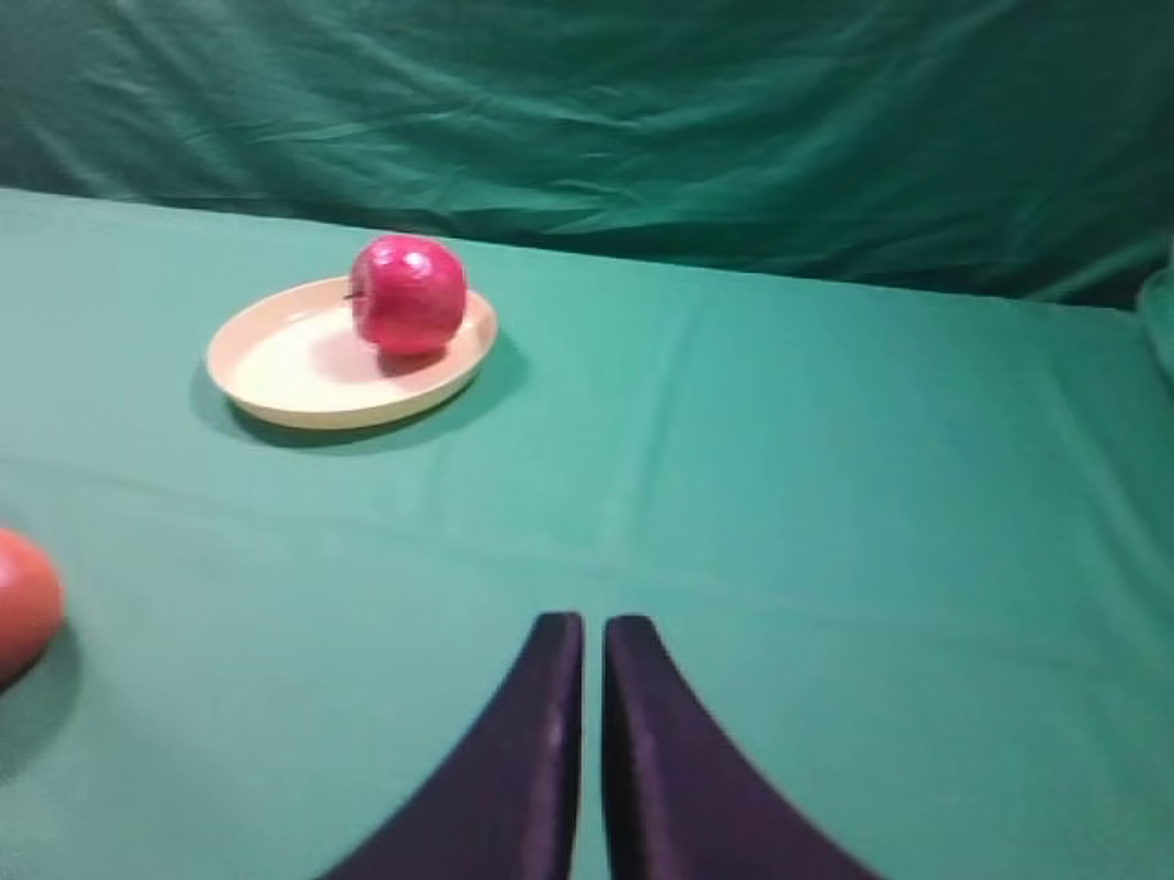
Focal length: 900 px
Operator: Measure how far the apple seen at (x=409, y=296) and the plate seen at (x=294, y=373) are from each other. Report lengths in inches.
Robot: roughly 4.1 inches
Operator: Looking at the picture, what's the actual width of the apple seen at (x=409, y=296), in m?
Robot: roughly 0.072 metres
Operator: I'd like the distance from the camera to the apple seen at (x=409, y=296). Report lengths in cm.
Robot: roughly 55.8 centimetres
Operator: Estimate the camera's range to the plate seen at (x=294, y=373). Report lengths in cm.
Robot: roughly 60.0 centimetres
